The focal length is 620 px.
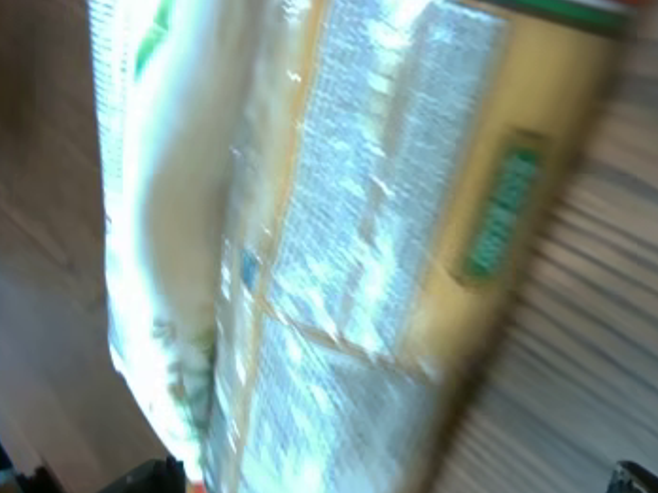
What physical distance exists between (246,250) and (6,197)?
319mm

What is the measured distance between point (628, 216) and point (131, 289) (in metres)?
0.142

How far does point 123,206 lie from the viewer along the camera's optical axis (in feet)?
0.579

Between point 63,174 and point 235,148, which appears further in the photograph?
point 63,174

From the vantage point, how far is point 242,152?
14.9 cm

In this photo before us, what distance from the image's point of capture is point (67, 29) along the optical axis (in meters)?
0.302

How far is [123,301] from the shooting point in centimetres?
19.9

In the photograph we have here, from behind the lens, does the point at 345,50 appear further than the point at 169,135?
No

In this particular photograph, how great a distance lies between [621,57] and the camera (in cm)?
11.7

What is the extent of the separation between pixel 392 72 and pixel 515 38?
0.075ft

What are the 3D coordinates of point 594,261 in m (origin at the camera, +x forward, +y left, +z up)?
(0.128, -0.058, -0.003)

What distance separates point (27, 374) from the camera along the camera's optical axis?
0.458 metres

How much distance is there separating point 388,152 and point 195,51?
58mm

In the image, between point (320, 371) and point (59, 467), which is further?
point (59, 467)

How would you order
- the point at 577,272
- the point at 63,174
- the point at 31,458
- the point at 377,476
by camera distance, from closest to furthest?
1. the point at 577,272
2. the point at 377,476
3. the point at 63,174
4. the point at 31,458

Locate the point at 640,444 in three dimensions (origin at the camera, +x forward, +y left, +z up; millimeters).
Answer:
(126, -68, -43)

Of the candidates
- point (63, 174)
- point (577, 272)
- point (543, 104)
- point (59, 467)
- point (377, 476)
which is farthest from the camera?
point (59, 467)

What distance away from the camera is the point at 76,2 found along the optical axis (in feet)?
0.947

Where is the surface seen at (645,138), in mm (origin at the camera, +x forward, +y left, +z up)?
(116, -63, 21)

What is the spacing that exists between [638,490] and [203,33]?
128mm

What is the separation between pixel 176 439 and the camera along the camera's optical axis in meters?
0.220

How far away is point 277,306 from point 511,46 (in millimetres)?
80

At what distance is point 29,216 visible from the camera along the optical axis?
0.389m
